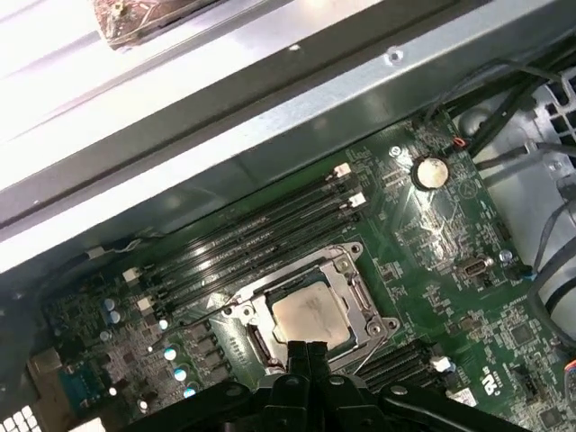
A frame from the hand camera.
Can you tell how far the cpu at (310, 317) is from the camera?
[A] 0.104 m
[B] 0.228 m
[B] 0.228 m
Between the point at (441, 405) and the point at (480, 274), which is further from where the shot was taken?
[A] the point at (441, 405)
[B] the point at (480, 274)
[B] the point at (480, 274)
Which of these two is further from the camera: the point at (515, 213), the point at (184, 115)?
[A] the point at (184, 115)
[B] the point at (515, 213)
[B] the point at (515, 213)
